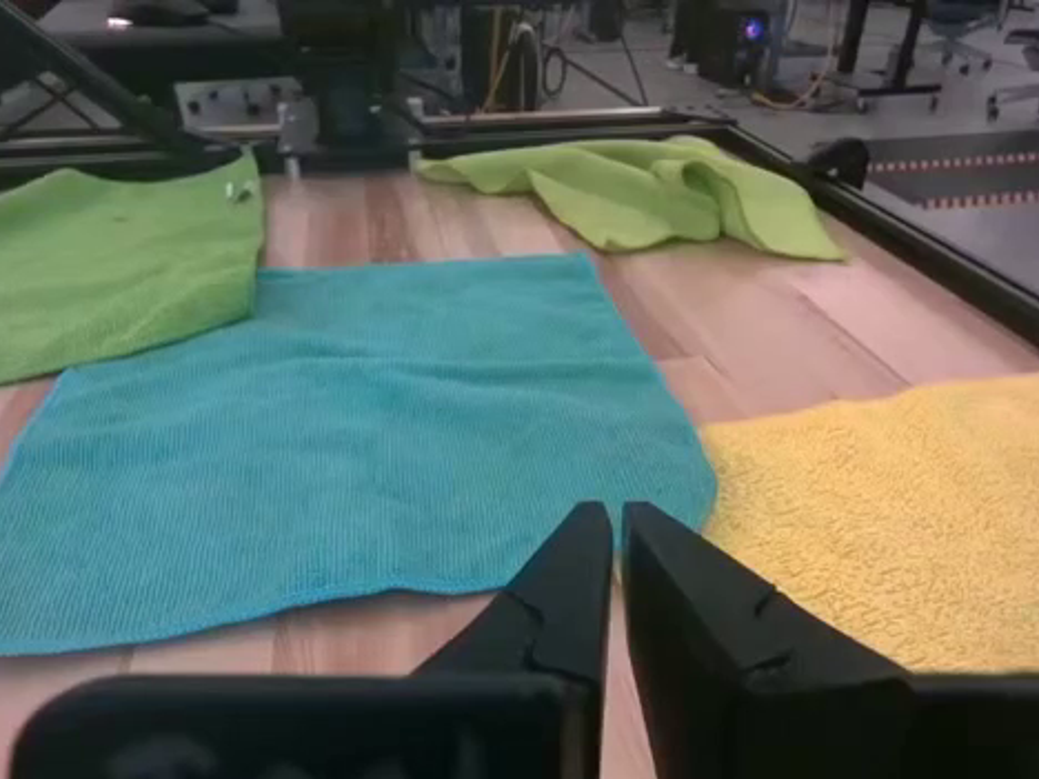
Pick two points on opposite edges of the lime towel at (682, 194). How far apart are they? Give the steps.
Physical span ≈ 27.7 cm
Opposite edges: (468, 185), (810, 200)
Span in pixels = √((810 - 468)² + (200 - 185)²) = 342 px
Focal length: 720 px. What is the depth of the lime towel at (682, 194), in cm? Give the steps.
Distance from the camera = focal length · physical span / span in pixels = 720 · 27.7 / 342 = 58.3 cm
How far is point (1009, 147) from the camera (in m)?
4.008
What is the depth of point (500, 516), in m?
0.285
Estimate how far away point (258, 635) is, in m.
0.237
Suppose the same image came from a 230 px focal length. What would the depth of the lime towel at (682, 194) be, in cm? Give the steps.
Distance from the camera = focal length · physical span / span in pixels = 230 · 27.7 / 342 = 18.6 cm
